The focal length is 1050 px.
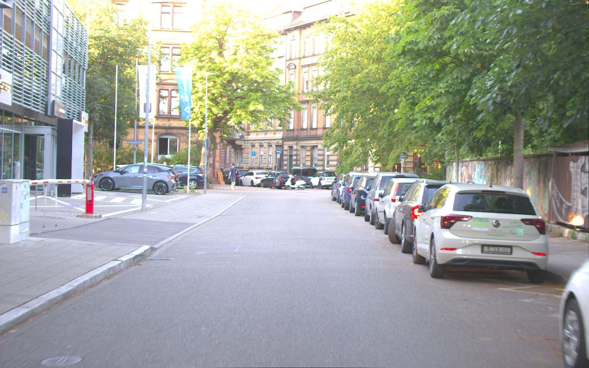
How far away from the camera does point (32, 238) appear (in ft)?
62.4

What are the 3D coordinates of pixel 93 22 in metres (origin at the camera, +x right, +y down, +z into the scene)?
(-11.56, -9.08, 60.85)

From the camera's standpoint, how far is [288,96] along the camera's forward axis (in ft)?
246

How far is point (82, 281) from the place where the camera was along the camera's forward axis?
515 inches

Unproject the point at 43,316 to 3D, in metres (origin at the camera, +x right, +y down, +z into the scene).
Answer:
(-2.55, 1.38, 10.74)

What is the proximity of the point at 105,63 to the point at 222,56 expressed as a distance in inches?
628

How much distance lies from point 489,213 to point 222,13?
61.6m

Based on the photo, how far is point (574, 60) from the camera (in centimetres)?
1688

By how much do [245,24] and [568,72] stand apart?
60.3 meters

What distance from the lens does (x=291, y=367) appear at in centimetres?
801

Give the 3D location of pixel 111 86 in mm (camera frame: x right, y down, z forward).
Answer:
(-10044, -5181, 58399)

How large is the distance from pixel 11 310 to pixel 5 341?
4.09ft

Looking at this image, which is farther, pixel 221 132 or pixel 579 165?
pixel 221 132

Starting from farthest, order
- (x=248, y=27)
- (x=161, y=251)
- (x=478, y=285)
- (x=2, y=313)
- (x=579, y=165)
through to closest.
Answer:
(x=248, y=27), (x=579, y=165), (x=161, y=251), (x=478, y=285), (x=2, y=313)

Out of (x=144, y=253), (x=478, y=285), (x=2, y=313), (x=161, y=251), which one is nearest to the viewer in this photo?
(x=2, y=313)

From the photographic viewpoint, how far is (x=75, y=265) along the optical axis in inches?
588

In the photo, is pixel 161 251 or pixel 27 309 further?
pixel 161 251

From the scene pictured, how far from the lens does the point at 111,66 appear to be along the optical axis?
62.6 m

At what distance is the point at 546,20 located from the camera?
1447 cm

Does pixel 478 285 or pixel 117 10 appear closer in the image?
pixel 478 285

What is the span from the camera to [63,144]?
4294cm

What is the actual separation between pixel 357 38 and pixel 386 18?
381 centimetres

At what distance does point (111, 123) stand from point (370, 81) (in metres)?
20.6
